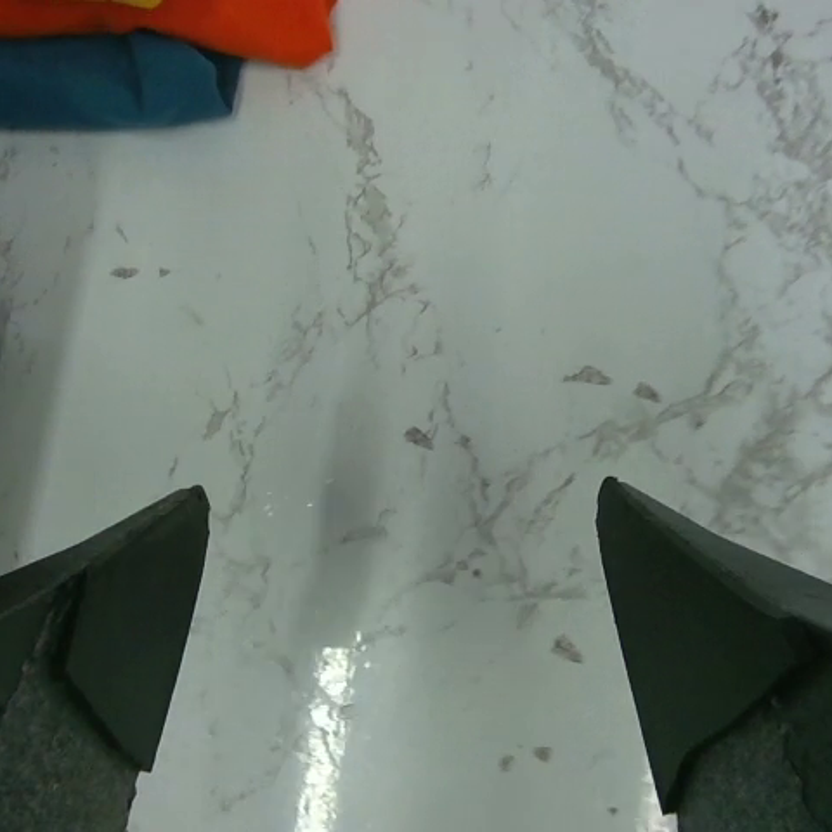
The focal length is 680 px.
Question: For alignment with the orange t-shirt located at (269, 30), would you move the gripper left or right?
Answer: left

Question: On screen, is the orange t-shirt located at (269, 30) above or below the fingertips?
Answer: above

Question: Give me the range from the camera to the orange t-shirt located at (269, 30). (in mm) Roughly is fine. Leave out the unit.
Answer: 243

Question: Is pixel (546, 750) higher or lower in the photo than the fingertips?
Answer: lower

